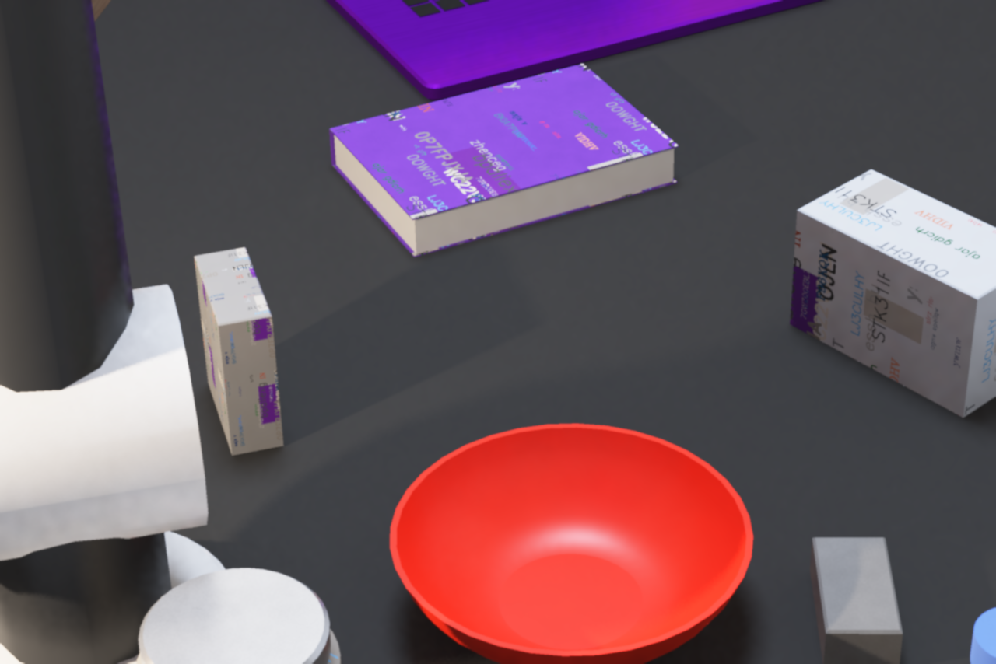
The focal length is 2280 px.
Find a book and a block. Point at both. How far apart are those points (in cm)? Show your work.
Book: at (501, 158), depth ≈ 138.5 cm
Block: at (855, 601), depth ≈ 105.2 cm
Difference in the image plane ≈ 28.2 cm
Depth difference = 138.5 - 105.2 = 33.3 cm
Total distance = √(difference in the image plane² + depth difference²) = √(28.2² + 33.3²) = 43.6 cm
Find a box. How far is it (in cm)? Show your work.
Position in the image: (239, 351)
Edge pixels: (229, 250), (251, 451)
Apparent span = √((251 - 229)² + (451 - 250)²) = 202 px
True span ≈ 10.6 cm
Distance = focal length × true span / apparent span = 2280 × 10.6 / 202 = 119.6 cm
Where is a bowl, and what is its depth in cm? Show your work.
Position in the image: (571, 545)
Edge pixels: (390, 543), (752, 543)
Apparent span = 752 - 390 = 362 px
True span ≈ 16.7 cm
Distance = focal length × true span / apparent span = 2280 × 16.7 / 362 = 105.2 cm
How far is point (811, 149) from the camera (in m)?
1.44
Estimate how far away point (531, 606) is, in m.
1.08
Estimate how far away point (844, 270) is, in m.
1.23
